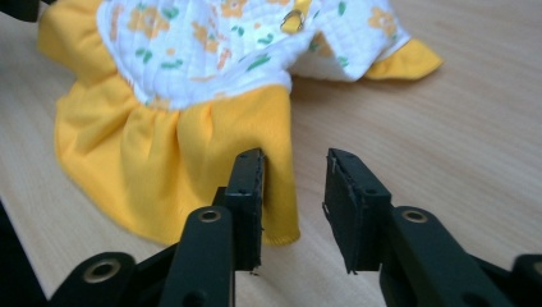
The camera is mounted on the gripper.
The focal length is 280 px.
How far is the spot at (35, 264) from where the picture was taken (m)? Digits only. 0.156
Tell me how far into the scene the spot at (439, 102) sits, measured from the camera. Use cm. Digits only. 20.3
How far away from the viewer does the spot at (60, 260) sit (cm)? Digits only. 15.7
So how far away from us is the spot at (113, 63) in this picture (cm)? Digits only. 21.0
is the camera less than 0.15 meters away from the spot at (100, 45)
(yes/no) No.
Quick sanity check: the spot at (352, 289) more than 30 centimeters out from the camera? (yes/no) No.
